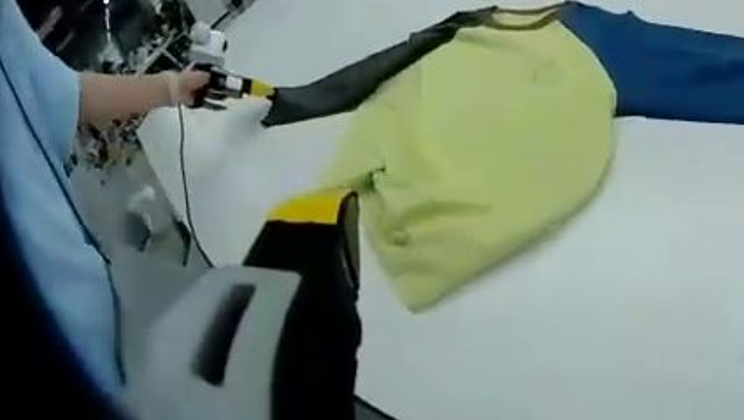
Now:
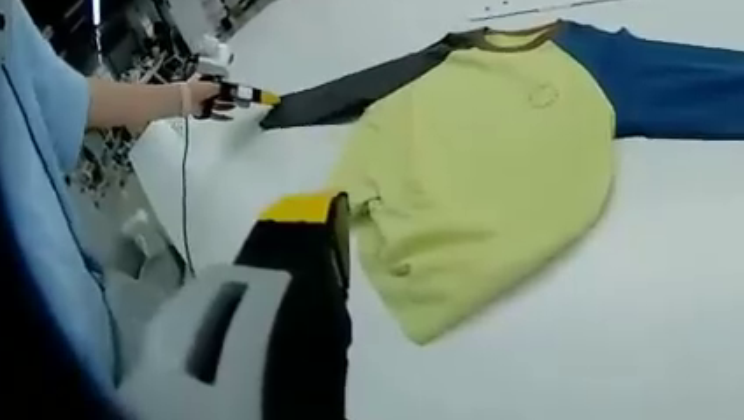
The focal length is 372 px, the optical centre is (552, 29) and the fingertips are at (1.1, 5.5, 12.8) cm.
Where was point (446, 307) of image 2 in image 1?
[443, 276]
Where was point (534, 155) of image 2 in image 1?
[535, 131]
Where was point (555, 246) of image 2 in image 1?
[551, 220]
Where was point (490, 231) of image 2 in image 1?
[489, 204]
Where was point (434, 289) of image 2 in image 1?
[432, 258]
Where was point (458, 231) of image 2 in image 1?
[458, 203]
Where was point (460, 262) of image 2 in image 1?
[459, 233]
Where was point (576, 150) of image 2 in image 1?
[576, 128]
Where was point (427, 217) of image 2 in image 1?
[428, 188]
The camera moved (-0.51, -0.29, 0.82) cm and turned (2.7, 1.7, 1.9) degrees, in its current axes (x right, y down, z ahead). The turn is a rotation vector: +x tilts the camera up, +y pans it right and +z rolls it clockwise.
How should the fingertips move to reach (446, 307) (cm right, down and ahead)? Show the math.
Same point in image 1: (443, 276)
Lens distortion: too large to triangulate
Depth by eye ~ 20.7 cm
Right of the camera ~ -7.7 cm
Down from the camera ~ 20.3 cm
Offset = (right, down, depth) - fingertips = (-7.7, 20.3, 20.7) - (1.1, 5.5, 12.8) = (-8.8, 14.8, 7.9) cm
Would the fingertips close on that exact spot? no
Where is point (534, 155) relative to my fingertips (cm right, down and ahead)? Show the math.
Same point in image 1: (535, 131)
Lens distortion: small
Without the rotation = (535, 131) rotated by (-2.7, -1.7, -1.9) degrees = (527, 151)
Shift in x = 527 - 534 = -7 px, too small to triangulate
Depth by eye ~ 32.3 cm
Right of the camera ~ -1.6 cm
Down from the camera ~ 11.4 cm
Offset = (right, down, depth) - fingertips = (-1.6, 11.4, 32.3) - (1.1, 5.5, 12.8) = (-2.7, 5.9, 19.5) cm
Would the fingertips close on that exact spot? no
